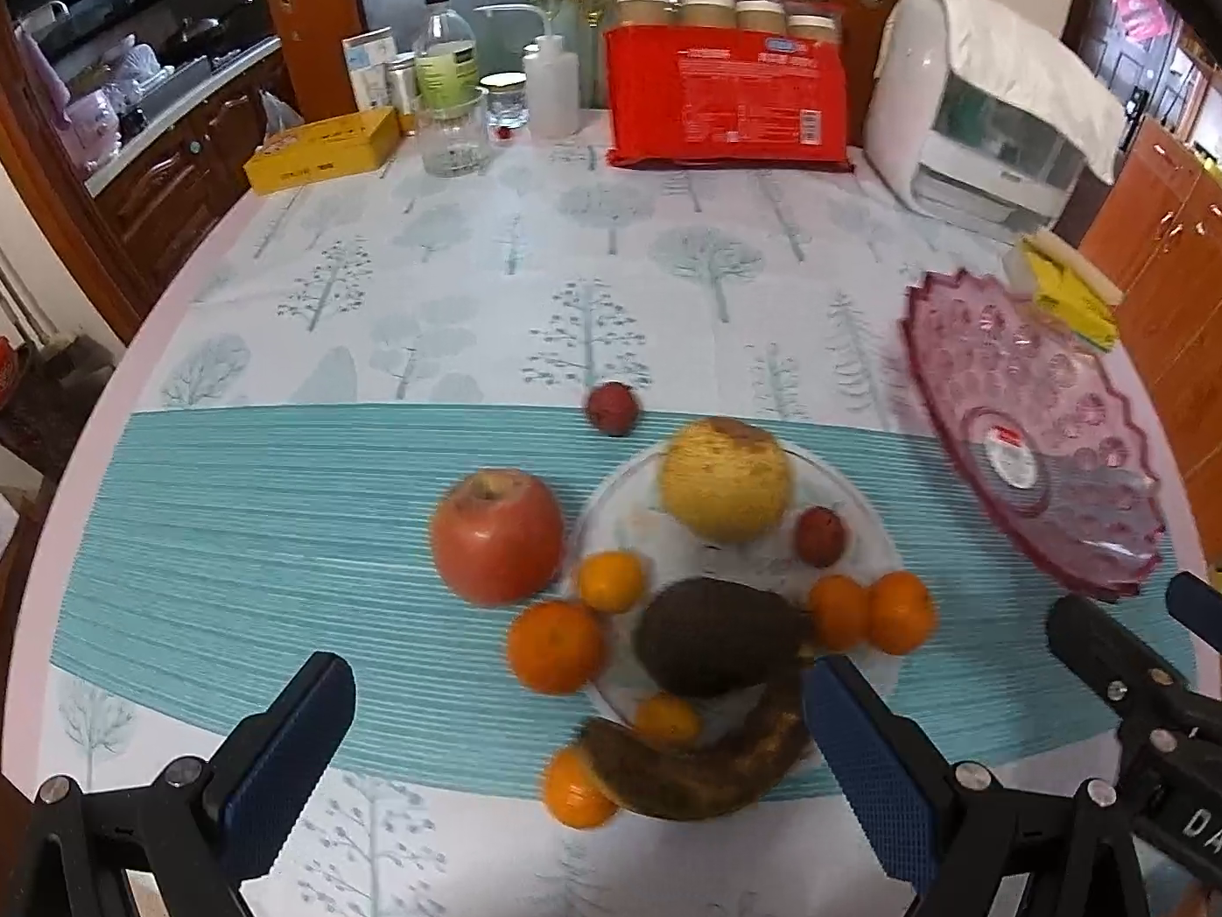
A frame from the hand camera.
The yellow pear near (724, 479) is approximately 67mm in width.
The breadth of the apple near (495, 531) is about 65mm.
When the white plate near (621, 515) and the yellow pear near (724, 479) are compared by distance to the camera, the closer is the yellow pear.
